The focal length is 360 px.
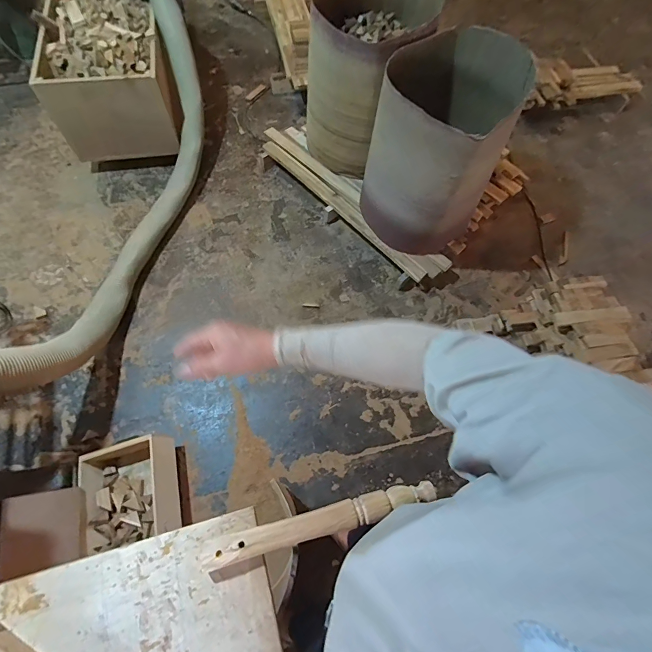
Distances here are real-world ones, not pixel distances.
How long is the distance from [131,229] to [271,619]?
6.675 ft

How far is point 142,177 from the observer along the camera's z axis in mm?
2178

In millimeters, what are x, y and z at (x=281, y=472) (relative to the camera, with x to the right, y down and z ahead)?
(-184, 610, 1488)

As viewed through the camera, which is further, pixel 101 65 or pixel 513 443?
pixel 101 65

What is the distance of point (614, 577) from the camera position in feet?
0.610

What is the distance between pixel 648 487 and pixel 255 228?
203.8 centimetres

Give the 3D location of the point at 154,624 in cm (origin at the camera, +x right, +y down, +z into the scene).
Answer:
(-25.2, 43.7, 52.2)

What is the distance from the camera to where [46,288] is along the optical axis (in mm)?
1809

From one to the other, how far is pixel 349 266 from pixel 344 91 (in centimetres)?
82.7

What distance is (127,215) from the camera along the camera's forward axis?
2045 millimetres

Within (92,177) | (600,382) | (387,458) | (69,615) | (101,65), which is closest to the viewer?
(600,382)

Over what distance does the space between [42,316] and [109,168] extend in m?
1.034

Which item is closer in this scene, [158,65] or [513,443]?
[513,443]

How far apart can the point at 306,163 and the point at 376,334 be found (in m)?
1.911

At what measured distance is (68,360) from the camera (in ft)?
4.777

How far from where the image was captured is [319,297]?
6.120 feet

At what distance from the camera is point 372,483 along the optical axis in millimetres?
1492

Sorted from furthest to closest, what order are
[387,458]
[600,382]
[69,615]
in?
[387,458], [69,615], [600,382]

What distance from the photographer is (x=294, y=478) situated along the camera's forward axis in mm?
1488

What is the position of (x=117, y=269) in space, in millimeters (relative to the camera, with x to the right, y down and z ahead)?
(-1044, -285, 1781)

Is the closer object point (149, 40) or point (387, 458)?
point (387, 458)

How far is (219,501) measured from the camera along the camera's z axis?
141.1 centimetres

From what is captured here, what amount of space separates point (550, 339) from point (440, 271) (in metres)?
0.644
